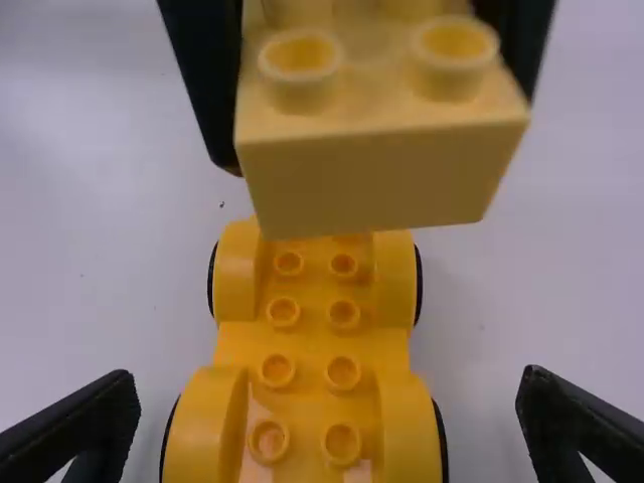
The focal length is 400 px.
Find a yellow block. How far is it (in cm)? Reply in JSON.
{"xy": [378, 121], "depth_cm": 4.4}
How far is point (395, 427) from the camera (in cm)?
7.0
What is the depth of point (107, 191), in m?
0.171
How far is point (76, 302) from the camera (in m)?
0.136
